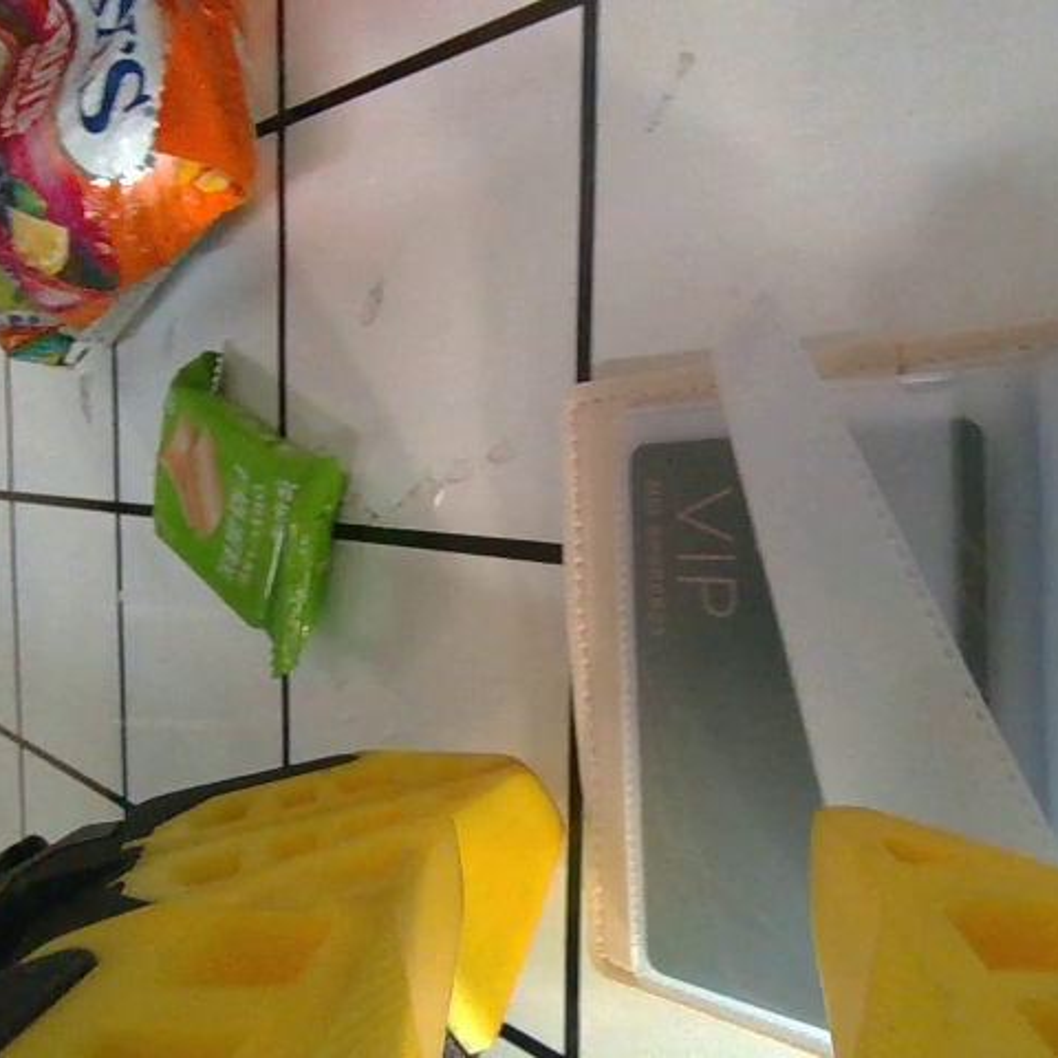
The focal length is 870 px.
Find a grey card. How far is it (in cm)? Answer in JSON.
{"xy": [735, 752], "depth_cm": 13.2}
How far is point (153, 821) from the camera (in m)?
0.143
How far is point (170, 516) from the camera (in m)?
0.228
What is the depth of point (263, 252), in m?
0.220
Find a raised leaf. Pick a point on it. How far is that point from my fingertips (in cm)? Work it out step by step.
Where the fingertips would meet: pixel (631, 859), depth ≈ 9.3 cm
Raised leaf: pixel (856, 640), depth ≈ 11.7 cm
Forward = object depth − fingertip depth = 11.7 − 9.3 = 2.4 cm
Right of the fingertips ≈ 3.1 cm
Down from the fingertips ≈ -2.1 cm
Total distance = √(forward² + right² + down²) = √(2.4² + 3.1² + (-2.1)²) = 4.4 cm
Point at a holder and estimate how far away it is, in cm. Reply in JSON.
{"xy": [596, 664], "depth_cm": 15.3}
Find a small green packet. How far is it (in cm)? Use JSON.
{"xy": [250, 508], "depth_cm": 20.1}
